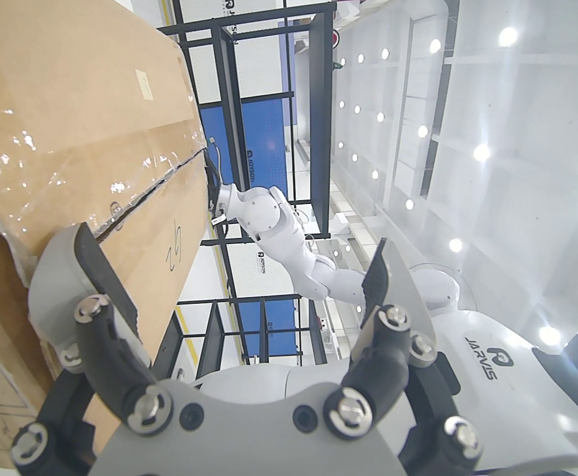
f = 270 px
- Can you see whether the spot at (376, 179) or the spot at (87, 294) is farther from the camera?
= spot at (376, 179)
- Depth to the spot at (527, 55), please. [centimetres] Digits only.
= 338
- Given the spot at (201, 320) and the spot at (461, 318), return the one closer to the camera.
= spot at (461, 318)
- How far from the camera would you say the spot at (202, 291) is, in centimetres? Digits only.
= 277
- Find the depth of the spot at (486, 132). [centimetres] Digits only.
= 411
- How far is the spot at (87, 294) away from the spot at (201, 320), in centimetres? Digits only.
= 271
